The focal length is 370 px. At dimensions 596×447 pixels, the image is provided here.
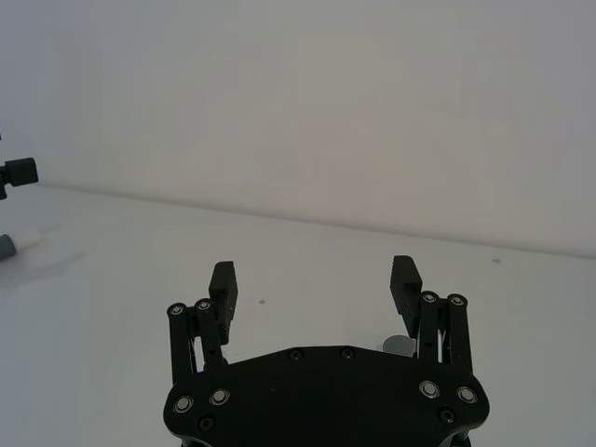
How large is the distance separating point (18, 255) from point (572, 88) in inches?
21.95

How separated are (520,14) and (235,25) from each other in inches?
10.17

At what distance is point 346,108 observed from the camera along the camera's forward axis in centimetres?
38.3

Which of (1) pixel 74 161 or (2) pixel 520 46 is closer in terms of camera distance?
(2) pixel 520 46

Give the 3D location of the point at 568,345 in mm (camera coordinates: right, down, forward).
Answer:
(222, 100, 299)

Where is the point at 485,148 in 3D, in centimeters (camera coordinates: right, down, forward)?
(18.8, -7.6, 36.9)

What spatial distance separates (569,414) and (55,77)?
0.603 meters

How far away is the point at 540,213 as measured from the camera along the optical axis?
1.271 feet

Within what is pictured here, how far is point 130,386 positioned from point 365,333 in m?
0.185

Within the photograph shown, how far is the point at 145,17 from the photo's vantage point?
14.94 inches

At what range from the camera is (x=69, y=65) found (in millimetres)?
427

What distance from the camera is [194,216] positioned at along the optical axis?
458 mm

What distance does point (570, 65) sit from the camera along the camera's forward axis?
1.039 ft

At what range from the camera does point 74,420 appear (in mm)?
239

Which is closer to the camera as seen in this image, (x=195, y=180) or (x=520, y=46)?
(x=520, y=46)

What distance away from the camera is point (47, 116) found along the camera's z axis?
47.1 cm

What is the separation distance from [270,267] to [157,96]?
242mm

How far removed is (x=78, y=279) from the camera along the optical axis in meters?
0.348

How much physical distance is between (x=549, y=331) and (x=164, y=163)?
17.97 inches

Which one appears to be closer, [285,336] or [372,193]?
[285,336]

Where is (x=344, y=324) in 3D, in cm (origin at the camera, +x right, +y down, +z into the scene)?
(3.8, 8.8, 31.8)
